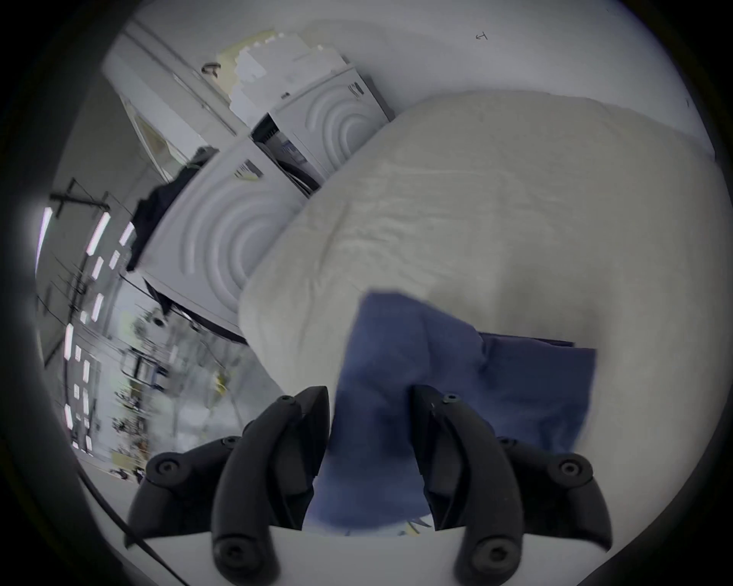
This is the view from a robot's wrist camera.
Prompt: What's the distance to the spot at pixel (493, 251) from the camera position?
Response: 23.5 centimeters.

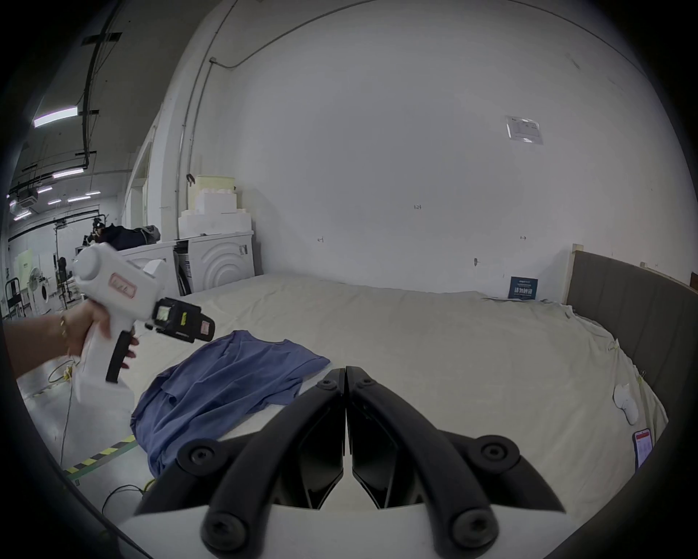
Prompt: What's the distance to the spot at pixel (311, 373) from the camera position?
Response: 44.3 centimeters.

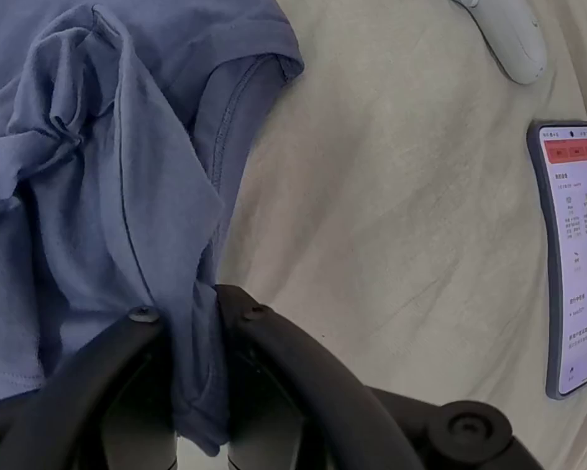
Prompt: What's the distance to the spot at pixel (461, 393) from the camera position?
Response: 15.5 centimeters.

